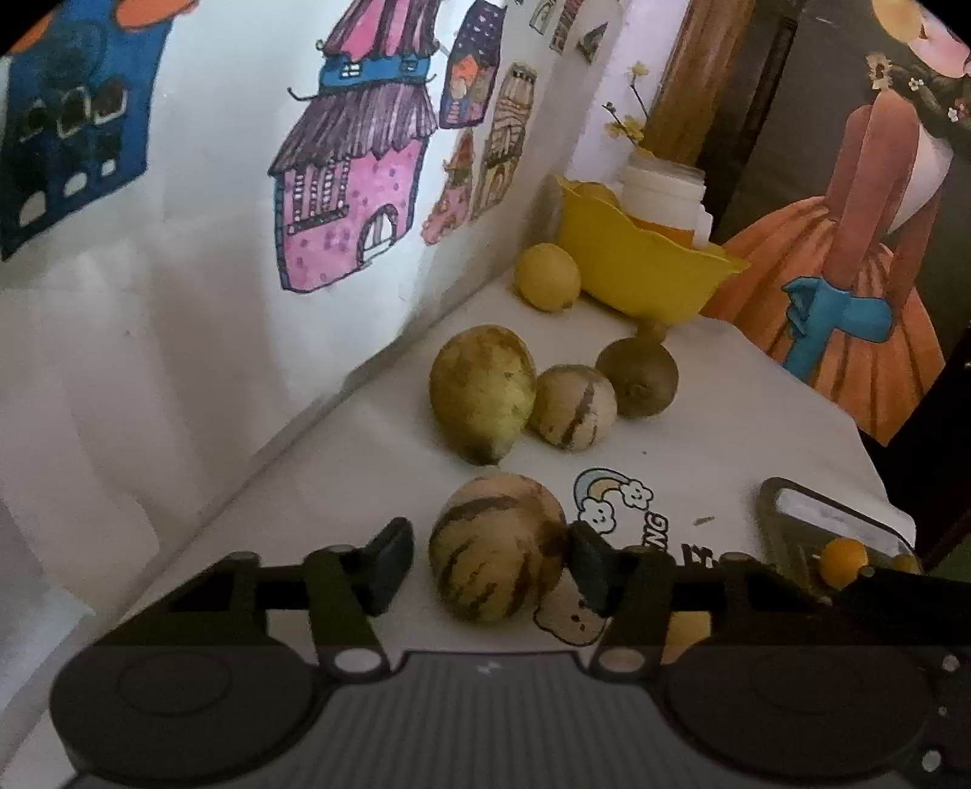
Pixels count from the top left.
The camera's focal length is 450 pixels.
Operator: Ignore everything else; how wide is the large yellow-green fruit located at (483, 374), in millimeters? Roughly is fine. Answer in JSON.
Robot: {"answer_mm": 48}
Operator: What depth would a depth sensor at the camera report for the large yellow-green fruit located at (483, 374), in millimeters? Roughly is fine. Answer in JSON.
Robot: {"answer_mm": 196}
Operator: Is it the lemon located at (547, 275) or the striped melon located at (575, 409) that's farther from the camera? Answer in JSON.
Robot: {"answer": "lemon"}
